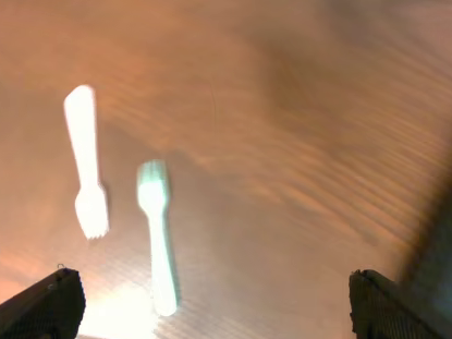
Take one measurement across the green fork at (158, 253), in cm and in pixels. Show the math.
Real size ≈ 16.3 cm
Edges: (151, 160), (164, 316)
Apparent size = √((164 − 151)² + (316 − 160)²) = 157 px
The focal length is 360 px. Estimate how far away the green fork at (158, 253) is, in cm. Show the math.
Depth = focal length × real size ÷ apparent size = 360 × 16.3 ÷ 157 = 37.4 cm
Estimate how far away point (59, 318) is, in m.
0.09
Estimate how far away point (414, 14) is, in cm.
38.9
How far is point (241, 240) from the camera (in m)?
0.37
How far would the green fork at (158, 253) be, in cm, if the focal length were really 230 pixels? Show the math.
Depth = focal length × real size ÷ apparent size = 230 × 16.3 ÷ 157 = 23.9 cm
